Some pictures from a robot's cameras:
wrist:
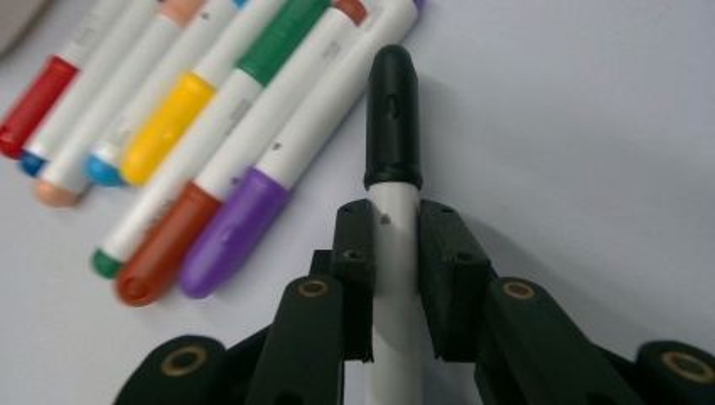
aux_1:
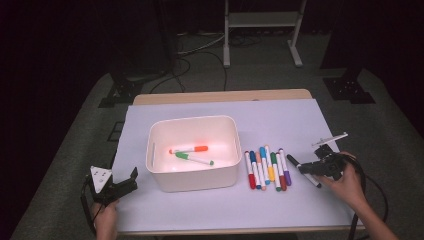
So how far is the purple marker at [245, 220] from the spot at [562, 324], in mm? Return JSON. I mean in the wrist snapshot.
{"estimate_mm": 94}
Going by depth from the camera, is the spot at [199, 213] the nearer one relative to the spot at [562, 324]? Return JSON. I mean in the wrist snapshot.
{"estimate": false}
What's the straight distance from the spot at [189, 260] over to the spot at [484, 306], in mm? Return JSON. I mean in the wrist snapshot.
{"estimate_mm": 93}
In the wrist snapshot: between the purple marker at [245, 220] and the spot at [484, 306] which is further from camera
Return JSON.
{"estimate": "purple marker at [245, 220]"}
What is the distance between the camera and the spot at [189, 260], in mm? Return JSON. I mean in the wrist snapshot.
{"estimate_mm": 119}
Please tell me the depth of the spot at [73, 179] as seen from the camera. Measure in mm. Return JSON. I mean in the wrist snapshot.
{"estimate_mm": 143}
